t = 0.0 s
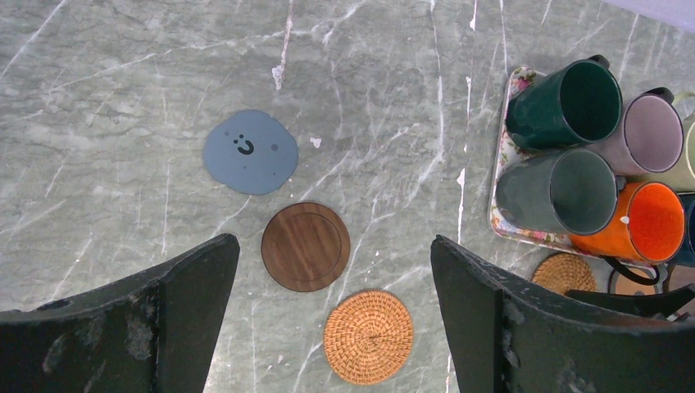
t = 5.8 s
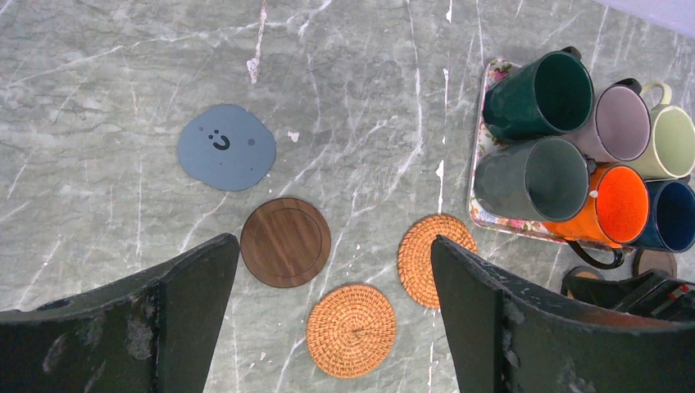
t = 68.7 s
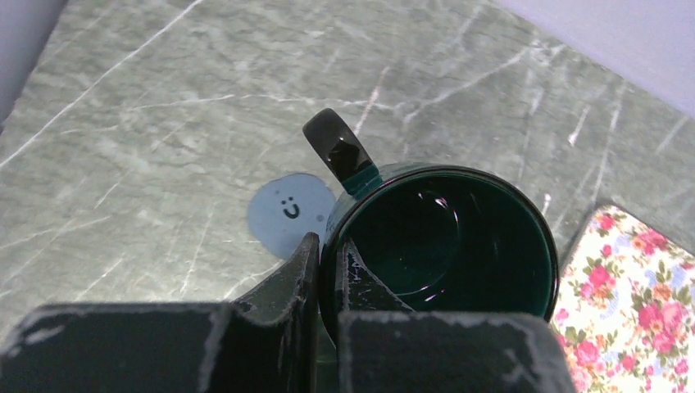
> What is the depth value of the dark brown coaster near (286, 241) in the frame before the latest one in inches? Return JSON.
{"answer_in": 13.9}
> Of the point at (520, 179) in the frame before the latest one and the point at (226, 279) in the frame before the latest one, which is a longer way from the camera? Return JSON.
{"answer": "point at (520, 179) in the frame before the latest one"}
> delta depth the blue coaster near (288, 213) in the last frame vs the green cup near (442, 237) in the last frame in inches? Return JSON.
{"answer_in": 6.0}
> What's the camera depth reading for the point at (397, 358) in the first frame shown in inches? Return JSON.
{"answer_in": 15.0}
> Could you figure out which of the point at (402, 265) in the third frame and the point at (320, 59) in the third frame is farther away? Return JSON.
{"answer": "point at (320, 59) in the third frame"}
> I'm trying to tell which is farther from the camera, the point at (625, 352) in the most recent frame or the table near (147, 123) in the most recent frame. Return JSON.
{"answer": "point at (625, 352) in the most recent frame"}
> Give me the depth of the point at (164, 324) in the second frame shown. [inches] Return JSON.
{"answer_in": 3.6}
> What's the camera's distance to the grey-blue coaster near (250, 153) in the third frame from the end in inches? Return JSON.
{"answer_in": 13.8}
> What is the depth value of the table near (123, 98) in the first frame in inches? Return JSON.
{"answer_in": 12.8}
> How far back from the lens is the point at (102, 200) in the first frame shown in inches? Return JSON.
{"answer_in": 12.4}
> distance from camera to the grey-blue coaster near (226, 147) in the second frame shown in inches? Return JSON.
{"answer_in": 13.5}
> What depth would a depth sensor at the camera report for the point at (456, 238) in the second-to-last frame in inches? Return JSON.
{"answer_in": 16.5}
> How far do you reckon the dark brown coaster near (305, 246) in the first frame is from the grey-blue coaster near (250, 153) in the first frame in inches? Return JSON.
{"answer_in": 4.3}
